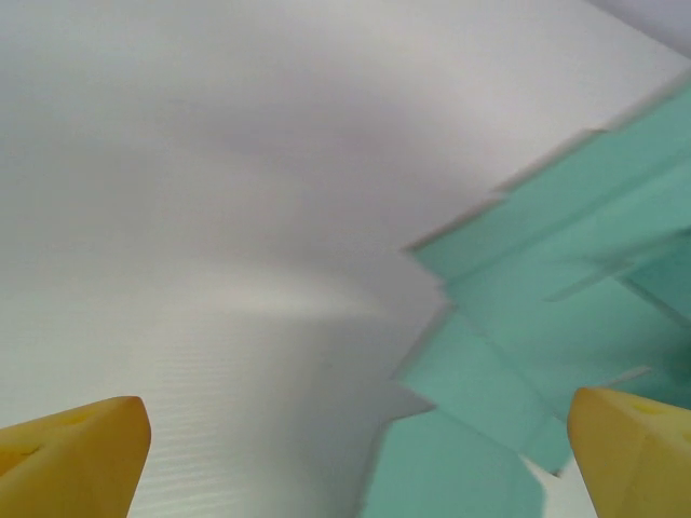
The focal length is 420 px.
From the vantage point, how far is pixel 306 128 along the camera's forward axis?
28.3 centimetres

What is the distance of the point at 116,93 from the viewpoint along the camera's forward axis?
226 millimetres

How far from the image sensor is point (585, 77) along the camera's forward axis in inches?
19.98

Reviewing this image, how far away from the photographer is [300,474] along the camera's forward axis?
0.744ft

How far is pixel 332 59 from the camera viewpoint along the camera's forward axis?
30.9 centimetres

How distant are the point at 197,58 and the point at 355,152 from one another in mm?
117

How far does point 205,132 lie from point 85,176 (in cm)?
6.9

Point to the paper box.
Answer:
[541,323]

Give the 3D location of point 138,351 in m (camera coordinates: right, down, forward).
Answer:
(-0.098, 0.044, 0.203)

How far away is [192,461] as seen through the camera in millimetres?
203

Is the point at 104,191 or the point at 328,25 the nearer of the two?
the point at 104,191

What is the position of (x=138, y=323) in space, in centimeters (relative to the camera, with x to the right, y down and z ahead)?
(-9.9, 3.1, 20.6)

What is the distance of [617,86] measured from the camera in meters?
0.546

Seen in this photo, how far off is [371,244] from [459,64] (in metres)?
0.214

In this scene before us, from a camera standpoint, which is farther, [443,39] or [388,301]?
[443,39]

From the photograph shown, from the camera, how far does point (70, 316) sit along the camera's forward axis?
0.192 meters

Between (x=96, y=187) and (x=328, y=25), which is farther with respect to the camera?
(x=328, y=25)

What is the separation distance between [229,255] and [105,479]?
0.536ft
